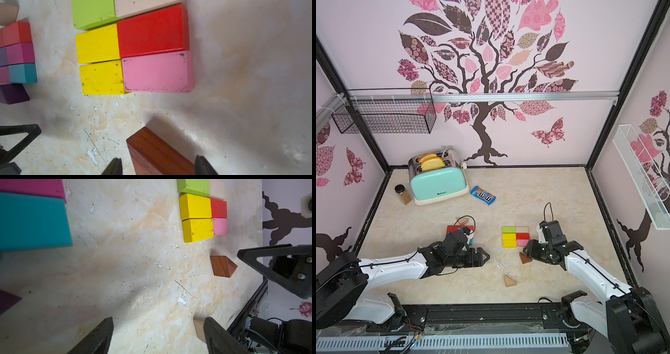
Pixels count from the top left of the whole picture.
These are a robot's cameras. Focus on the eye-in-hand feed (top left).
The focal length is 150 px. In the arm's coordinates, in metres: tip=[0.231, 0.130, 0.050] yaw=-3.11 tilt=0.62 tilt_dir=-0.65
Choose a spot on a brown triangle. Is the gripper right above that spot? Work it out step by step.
Brown triangle: pixel (159, 164)
Going straight down, the gripper lands at: (181, 138)
Error right in the picture: about -0.008 m
Error up in the picture: about -0.012 m
Picture right, in the arm's axes = (cos(yaw), sin(yaw)) = (cos(-3.11), sin(-3.11)) = (-1.000, -0.032)
Picture up, in the arm's axes = (-sin(yaw), cos(yaw)) = (0.032, -1.000)
Move = error right * picture right + error up * picture up = -0.008 * (-1.000, -0.032) + (-0.012) * (0.032, -1.000) = (0.008, 0.012) m
Target = tip + move = (0.231, 0.130) + (0.008, 0.012) = (0.239, 0.142) m
Distance to move = sqrt(0.008^2 + 0.012^2) = 0.014 m
Lined up (within 0.02 m)? 0.014 < 0.02, so yes
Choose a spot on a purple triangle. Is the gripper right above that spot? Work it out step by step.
Purple triangle: pixel (13, 93)
Going straight down, the gripper lands at: (181, 138)
Error right in the picture: about -0.290 m
Error up in the picture: about 0.016 m
Picture right, in the arm's axes = (cos(yaw), sin(yaw)) = (cos(-3.11), sin(-3.11)) = (-1.000, -0.032)
Picture up, in the arm's axes = (-sin(yaw), cos(yaw)) = (0.032, -1.000)
Move = error right * picture right + error up * picture up = -0.290 * (-1.000, -0.032) + 0.016 * (0.032, -1.000) = (0.291, -0.007) m
Target = tip + move = (0.231, 0.130) + (0.291, -0.007) = (0.522, 0.123) m
Distance to move = sqrt(0.291^2 + (-0.007)^2) = 0.291 m
Lined up (within 0.02 m)? 0.291 >= 0.02, so no
